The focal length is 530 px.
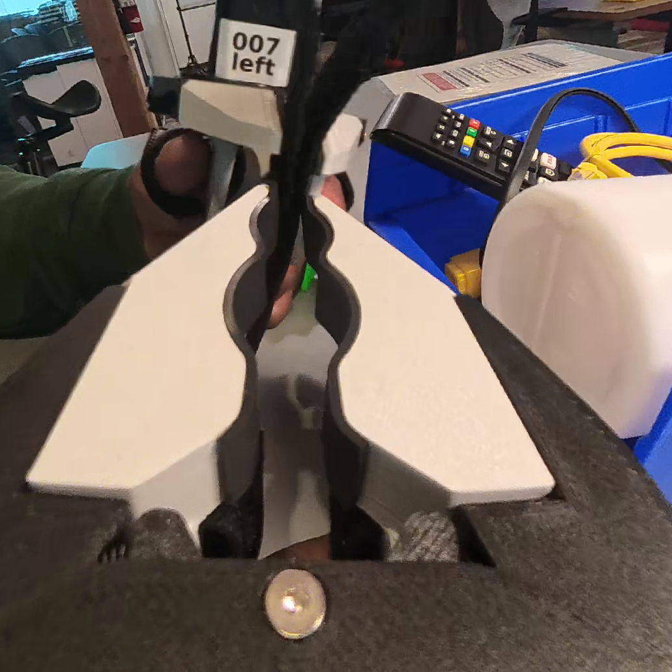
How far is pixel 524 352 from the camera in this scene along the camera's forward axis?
0.291 ft

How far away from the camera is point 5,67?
154.73 inches

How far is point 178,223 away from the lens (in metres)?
0.257

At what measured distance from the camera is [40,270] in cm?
31.3

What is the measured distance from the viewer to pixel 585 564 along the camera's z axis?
0.066 metres

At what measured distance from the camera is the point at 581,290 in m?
0.137

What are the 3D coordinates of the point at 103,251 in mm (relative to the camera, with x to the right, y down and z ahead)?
(-142, -54, 304)

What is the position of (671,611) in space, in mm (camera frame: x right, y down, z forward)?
(34, 27, 63)

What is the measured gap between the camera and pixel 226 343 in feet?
0.276

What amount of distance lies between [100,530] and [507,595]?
4.4 cm

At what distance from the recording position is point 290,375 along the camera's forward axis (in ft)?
0.927

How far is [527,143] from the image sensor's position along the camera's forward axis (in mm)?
253

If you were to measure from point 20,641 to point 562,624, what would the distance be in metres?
0.050

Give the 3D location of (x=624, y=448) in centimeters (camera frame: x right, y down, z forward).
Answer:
(3.8, 1.3, 7.7)
